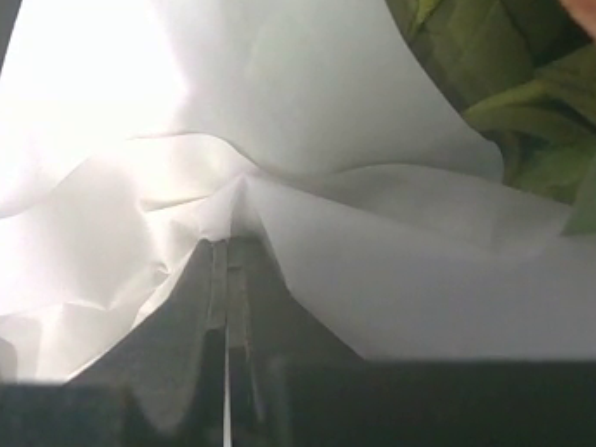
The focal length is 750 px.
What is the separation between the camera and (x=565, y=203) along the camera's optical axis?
119 millimetres

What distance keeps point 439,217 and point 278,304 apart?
0.101 ft

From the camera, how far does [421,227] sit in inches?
4.68

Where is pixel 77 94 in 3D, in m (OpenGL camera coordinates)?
(-0.042, 0.024, -0.139)

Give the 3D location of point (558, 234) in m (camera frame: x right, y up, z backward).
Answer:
(0.039, -0.001, -0.116)

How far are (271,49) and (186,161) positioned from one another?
0.03 metres

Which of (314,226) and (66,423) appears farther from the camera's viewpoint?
(314,226)

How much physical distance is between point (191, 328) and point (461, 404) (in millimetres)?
65

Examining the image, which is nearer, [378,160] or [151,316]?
[151,316]

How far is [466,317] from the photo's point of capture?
4.55 inches

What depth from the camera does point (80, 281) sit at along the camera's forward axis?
14.6 centimetres

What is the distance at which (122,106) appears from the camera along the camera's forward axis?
13.7 centimetres

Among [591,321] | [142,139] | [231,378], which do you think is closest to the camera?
[231,378]

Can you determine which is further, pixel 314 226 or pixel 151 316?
pixel 314 226

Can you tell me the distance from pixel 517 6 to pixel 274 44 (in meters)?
0.04

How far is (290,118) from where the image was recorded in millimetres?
124

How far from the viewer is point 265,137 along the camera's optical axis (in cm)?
12.8

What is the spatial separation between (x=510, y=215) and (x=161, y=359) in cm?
6.0

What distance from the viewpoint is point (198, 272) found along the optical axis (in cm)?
12.1

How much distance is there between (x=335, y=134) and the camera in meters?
0.12

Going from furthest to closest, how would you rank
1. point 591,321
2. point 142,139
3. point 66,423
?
point 142,139 → point 591,321 → point 66,423

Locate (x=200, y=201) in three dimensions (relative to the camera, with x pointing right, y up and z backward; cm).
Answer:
(-1.8, 0.4, -13.7)

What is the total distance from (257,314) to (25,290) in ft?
0.22
